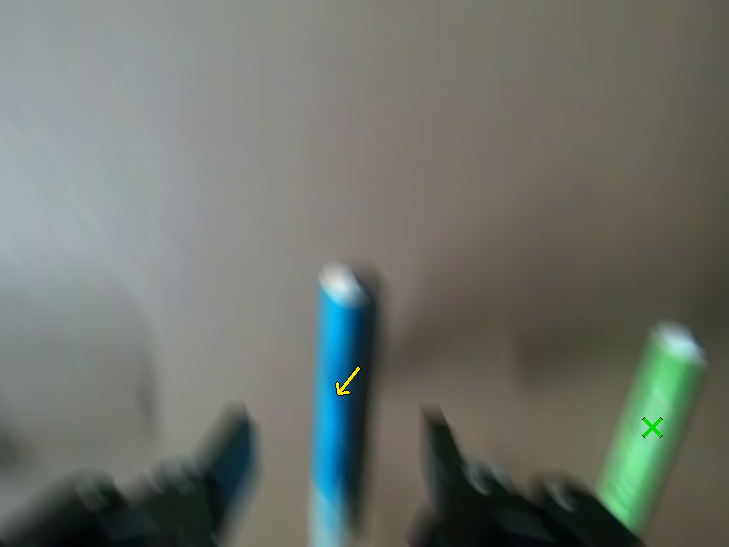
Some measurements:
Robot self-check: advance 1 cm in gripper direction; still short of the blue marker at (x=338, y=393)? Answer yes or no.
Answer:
yes
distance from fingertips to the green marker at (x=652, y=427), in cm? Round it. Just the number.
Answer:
13
